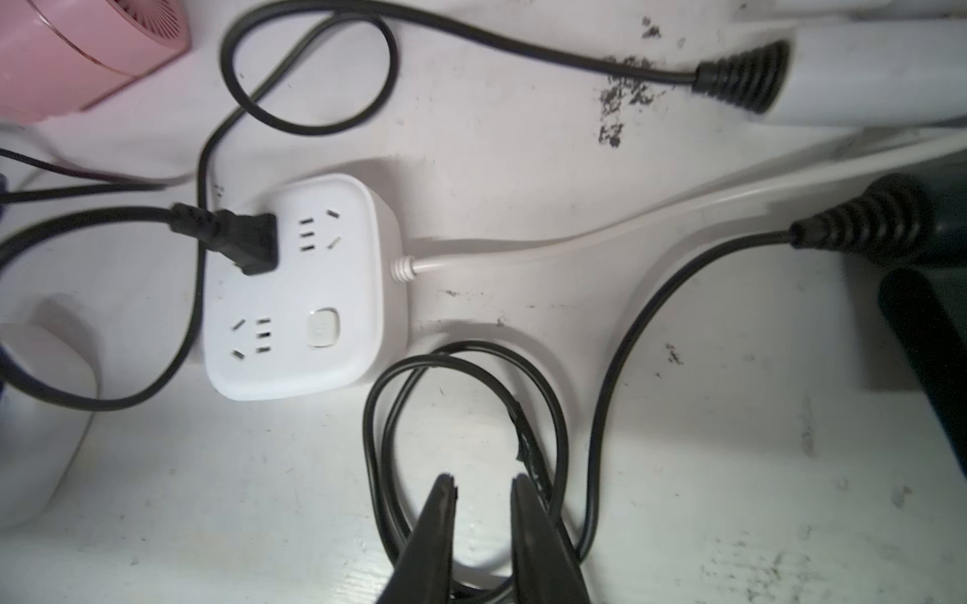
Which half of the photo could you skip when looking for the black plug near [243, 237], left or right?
Right.
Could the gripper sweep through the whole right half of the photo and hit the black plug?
No.
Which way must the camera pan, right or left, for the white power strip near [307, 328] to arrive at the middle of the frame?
Left.
